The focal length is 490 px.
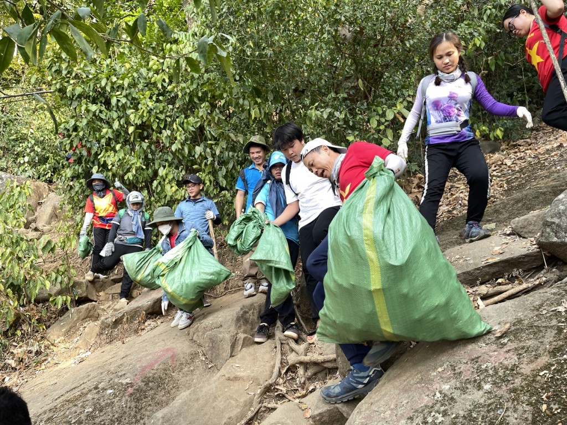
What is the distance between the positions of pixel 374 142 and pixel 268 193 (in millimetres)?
1562

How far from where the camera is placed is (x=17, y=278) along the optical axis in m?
6.18

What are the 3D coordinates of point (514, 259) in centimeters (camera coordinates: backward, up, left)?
(-321, -30, -150)

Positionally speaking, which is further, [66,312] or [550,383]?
[66,312]

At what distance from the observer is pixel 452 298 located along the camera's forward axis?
7.51ft

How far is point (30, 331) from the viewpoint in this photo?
6.64 metres

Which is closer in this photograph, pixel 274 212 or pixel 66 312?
pixel 274 212

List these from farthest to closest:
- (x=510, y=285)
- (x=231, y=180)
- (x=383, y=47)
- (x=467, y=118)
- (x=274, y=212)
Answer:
1. (x=231, y=180)
2. (x=383, y=47)
3. (x=274, y=212)
4. (x=467, y=118)
5. (x=510, y=285)

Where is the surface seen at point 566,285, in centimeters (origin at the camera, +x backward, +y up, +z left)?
(-252, -37, -144)

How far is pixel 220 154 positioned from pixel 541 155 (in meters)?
4.13

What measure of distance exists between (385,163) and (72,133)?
19.5 ft

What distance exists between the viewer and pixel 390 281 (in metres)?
2.22

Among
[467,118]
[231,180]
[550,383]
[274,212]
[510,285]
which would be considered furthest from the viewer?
[231,180]

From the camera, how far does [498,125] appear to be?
728 centimetres

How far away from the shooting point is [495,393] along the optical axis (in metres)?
2.03

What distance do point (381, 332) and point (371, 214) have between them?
1.85 feet

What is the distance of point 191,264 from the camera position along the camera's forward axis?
4.66 metres

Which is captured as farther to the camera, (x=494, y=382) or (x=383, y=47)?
(x=383, y=47)

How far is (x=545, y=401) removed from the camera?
1.91 m

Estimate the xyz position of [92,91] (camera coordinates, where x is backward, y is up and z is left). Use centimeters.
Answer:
(-710, 174, 274)

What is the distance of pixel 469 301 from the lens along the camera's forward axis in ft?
7.79

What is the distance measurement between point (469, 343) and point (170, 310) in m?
4.45

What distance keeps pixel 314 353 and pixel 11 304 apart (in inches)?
166
